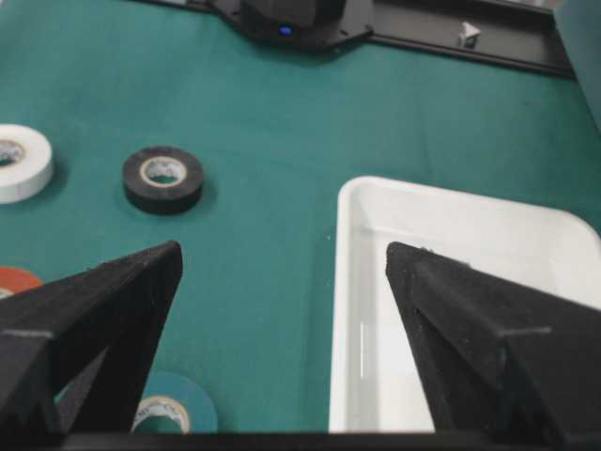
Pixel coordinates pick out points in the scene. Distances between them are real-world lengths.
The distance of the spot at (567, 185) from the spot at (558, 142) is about 0.074 meters.
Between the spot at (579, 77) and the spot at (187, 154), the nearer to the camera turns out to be the spot at (187, 154).
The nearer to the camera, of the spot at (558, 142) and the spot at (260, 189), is the spot at (260, 189).
